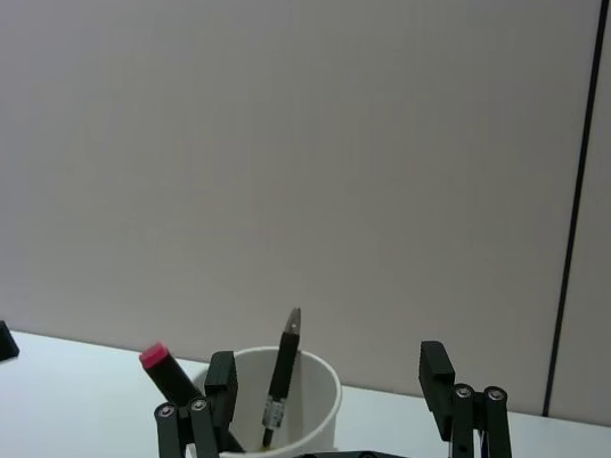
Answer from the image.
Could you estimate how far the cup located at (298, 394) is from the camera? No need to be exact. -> 28 cm
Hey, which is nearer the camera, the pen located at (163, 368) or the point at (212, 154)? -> The pen located at (163, 368)
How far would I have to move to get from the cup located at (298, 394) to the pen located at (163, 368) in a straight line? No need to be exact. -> 9 cm
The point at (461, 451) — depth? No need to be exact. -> 12 cm
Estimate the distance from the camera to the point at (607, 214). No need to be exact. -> 28 cm
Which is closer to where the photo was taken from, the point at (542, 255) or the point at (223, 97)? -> The point at (542, 255)
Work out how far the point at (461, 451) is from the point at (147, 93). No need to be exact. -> 36 cm
